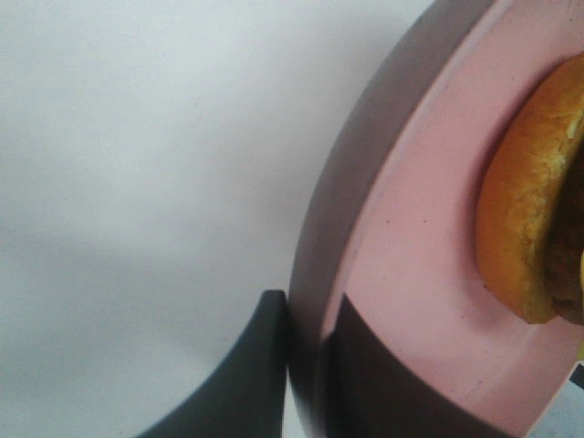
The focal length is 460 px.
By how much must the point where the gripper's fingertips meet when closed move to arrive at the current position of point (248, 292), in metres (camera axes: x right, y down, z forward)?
(-0.023, 0.016, 0.118)

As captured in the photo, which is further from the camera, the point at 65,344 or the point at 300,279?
the point at 65,344

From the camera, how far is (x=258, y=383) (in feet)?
0.24

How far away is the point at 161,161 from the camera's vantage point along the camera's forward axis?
0.19m

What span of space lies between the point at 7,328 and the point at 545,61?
21.8cm

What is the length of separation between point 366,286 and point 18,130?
0.13 meters

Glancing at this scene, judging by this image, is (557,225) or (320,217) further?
(557,225)

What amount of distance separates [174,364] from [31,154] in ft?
0.41

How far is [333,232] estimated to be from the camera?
0.09 metres

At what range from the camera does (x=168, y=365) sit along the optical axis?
231mm

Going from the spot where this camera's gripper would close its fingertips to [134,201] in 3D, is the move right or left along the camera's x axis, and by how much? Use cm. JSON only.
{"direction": "left", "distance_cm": 6.6}

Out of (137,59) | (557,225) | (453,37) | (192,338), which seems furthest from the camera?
(192,338)

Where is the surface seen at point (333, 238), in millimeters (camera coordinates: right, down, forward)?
(8, 7, 86)

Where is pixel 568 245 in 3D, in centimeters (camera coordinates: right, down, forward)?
(8.2, 1.3, 13.8)

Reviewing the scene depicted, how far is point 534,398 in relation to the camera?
18.5 cm

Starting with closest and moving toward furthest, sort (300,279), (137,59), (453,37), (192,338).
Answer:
(453,37) < (300,279) < (137,59) < (192,338)

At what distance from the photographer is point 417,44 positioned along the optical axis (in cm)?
8.6

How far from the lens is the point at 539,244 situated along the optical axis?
141mm

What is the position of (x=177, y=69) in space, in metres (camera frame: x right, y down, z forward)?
(-0.045, -0.053, 0.182)

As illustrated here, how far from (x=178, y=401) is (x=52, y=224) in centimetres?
12.0

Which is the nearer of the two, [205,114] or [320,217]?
[320,217]

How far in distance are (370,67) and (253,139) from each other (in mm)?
70

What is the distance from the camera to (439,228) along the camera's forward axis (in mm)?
146

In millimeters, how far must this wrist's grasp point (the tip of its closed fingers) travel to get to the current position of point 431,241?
54

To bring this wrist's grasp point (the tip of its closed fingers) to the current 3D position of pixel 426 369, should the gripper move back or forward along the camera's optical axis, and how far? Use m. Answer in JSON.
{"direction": "forward", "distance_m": 0.041}

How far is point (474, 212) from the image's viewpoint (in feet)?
0.51

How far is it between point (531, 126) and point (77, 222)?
0.17 m
